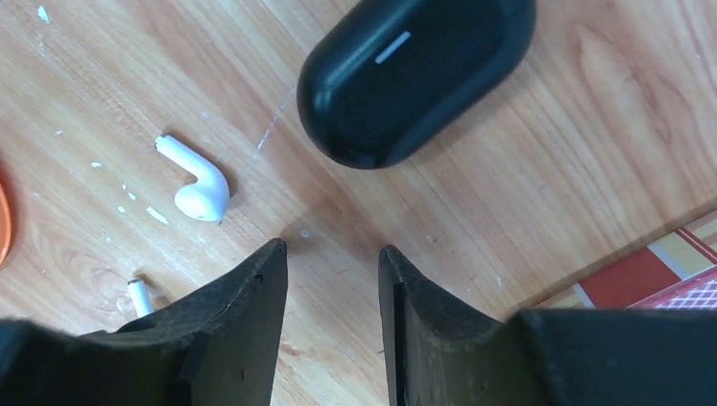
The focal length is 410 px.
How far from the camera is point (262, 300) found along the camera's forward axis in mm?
105

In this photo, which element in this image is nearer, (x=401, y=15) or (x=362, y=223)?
(x=401, y=15)

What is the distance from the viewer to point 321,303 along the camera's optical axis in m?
0.164

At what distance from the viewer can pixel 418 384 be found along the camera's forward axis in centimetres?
6.4

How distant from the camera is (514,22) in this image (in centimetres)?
9.5

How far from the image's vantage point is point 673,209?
140 mm

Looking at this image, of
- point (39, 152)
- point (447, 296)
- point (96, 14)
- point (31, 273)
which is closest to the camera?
point (447, 296)

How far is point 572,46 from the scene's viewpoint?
0.117 meters

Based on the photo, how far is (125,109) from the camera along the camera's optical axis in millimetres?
130

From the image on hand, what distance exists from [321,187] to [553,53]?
0.266 ft

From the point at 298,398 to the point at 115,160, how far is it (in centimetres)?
13.1

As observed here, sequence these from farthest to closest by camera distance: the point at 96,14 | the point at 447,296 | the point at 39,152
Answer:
the point at 39,152
the point at 96,14
the point at 447,296

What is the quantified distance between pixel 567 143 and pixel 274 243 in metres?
0.101

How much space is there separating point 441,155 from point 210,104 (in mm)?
75

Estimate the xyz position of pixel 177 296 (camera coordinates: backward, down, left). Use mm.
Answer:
(-165, 38, 74)

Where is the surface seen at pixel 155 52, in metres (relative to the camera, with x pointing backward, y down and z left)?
(-0.121, -0.045, 0.061)

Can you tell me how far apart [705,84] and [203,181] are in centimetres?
15.4

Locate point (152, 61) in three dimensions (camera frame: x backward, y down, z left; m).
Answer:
(-0.123, -0.043, 0.063)

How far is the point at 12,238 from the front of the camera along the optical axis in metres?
0.155

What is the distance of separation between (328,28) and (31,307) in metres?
0.171

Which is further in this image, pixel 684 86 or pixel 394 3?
pixel 684 86

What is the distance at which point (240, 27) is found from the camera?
117 millimetres

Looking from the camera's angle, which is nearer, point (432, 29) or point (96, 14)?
point (432, 29)
